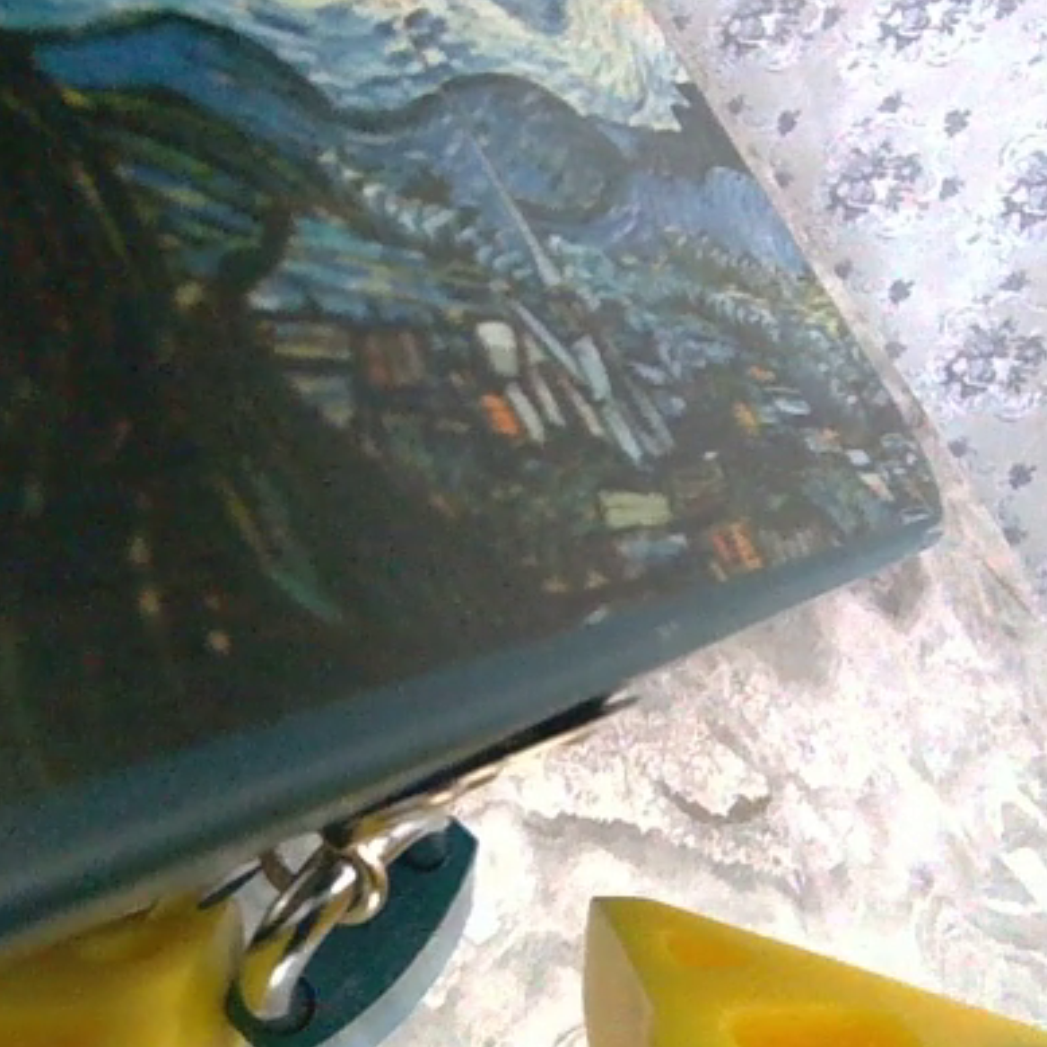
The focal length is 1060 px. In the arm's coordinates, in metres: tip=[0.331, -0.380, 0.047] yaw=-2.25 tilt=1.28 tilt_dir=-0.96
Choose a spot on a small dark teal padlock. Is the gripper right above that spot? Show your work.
Small dark teal padlock: at (380, 954)
Spot straight below the gripper: (412, 956)
Gap right in the picture ≈ -0.006 m
Gap up in the picture ≈ -0.002 m
Picture right, in the arm's axes = (cos(yaw), sin(yaw)) = (cos(-2.25), sin(-2.25)) = (-0.628, -0.778)
Picture up, in the arm's axes = (-sin(yaw), cos(yaw)) = (0.778, -0.628)
Move = gap right · picture right + gap up · picture up = -0.006 · (-0.628, -0.778) + (-0.002) · (0.778, -0.628) = (0.002, 0.006) m
Goal = tip + move = (0.331, -0.380) + (0.002, 0.006) = (0.333, -0.374) m
Distance to move = √(0.002² + 0.006²) = 0.006 m
Lined up (within 0.02 m)? 0.006 < 0.02, so yes
